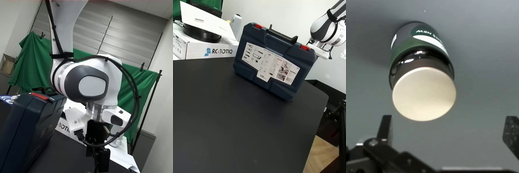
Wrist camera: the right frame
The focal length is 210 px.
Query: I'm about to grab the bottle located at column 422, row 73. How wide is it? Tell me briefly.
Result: The bottle located at column 422, row 73: about 0.061 metres.
